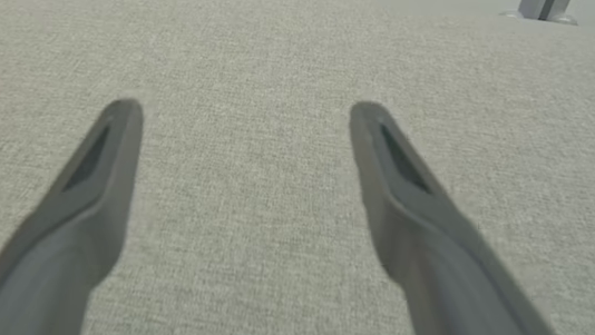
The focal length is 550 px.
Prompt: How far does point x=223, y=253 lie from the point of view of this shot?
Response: approx. 8.4 inches

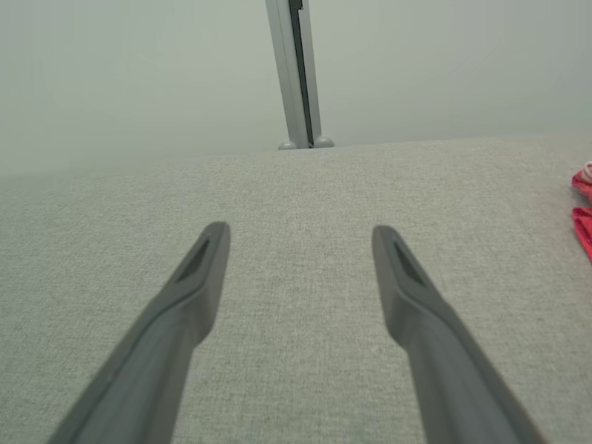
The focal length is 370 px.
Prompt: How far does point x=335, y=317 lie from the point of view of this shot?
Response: approx. 8.0 inches

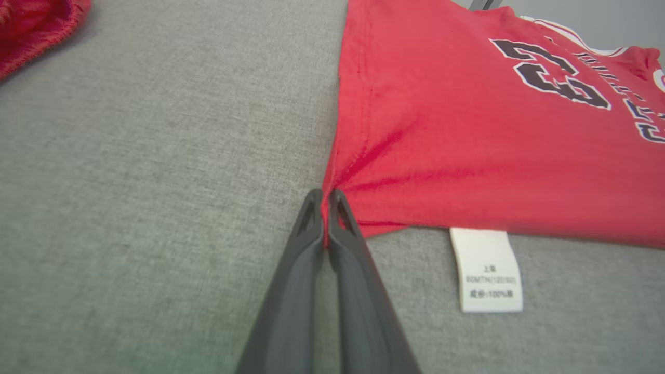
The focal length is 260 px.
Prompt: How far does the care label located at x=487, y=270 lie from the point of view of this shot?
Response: approx. 3.8 inches

